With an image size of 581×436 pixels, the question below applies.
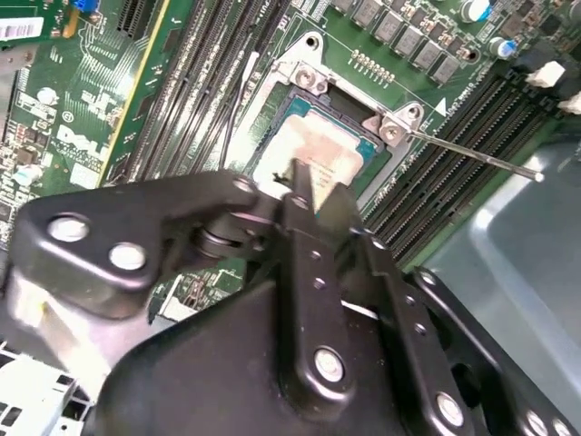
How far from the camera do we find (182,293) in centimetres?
22.3

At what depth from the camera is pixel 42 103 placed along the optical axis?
168mm

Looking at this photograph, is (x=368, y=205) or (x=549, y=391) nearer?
(x=549, y=391)

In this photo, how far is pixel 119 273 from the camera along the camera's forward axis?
0.061 metres

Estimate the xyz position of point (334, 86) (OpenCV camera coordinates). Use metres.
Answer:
(0.020, -0.057, 0.159)

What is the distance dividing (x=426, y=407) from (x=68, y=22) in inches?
6.86

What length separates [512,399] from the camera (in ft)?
0.269

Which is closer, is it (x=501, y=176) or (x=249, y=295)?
(x=249, y=295)

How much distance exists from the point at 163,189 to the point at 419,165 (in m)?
0.130

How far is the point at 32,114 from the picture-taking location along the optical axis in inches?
6.72

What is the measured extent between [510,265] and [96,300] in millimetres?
166

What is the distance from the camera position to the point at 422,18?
146 mm

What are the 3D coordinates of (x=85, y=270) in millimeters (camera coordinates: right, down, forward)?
(-34, 9, 59)

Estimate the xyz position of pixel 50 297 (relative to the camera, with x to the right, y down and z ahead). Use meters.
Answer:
(-0.040, 0.014, 0.060)

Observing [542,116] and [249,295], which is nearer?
[249,295]

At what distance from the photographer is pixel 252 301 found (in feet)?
0.250

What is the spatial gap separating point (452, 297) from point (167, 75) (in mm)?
143

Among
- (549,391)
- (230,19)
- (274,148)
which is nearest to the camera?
(549,391)

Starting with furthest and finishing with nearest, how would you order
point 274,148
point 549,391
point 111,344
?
1. point 274,148
2. point 549,391
3. point 111,344

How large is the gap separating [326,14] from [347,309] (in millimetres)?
120

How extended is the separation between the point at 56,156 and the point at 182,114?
2.87 inches

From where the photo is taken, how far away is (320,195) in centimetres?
17.8

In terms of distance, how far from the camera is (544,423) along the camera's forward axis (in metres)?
0.079
